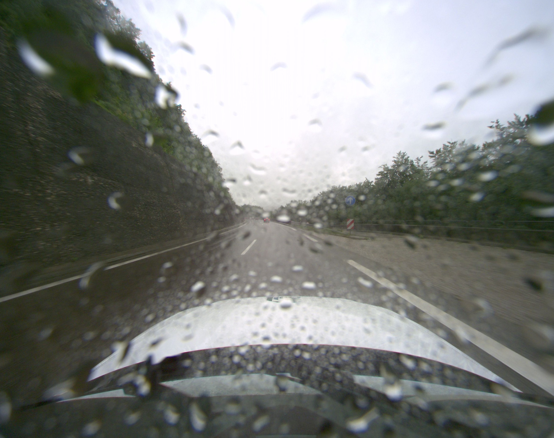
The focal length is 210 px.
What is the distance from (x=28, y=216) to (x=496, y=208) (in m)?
24.3

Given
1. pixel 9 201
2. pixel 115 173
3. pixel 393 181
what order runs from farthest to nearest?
pixel 393 181 → pixel 115 173 → pixel 9 201

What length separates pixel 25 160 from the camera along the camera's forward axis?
6.54 m

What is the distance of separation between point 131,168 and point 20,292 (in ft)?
29.5

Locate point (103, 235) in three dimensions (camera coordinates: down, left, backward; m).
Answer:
(0.70, 7.31, -8.53)

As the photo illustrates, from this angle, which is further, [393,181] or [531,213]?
[393,181]

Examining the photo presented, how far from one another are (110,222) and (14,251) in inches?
142

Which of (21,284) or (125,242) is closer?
(21,284)

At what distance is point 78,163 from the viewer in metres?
8.46

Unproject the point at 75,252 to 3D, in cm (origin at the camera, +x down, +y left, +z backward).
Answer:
(117, 709, -714)

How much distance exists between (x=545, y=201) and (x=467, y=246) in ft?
21.7

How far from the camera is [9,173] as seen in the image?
19.7 ft

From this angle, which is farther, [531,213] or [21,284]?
[531,213]

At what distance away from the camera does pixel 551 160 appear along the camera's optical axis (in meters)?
12.0

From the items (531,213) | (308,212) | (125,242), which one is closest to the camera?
(125,242)

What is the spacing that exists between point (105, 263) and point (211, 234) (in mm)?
12812

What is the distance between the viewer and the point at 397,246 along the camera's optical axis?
1053cm

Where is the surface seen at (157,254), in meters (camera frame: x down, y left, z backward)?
(1.61, 5.41, -9.11)

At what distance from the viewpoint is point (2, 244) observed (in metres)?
5.41

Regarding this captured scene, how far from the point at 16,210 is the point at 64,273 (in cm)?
215

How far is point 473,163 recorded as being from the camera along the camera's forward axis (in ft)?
76.7

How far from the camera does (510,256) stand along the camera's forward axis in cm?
756

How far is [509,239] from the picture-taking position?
10326 millimetres
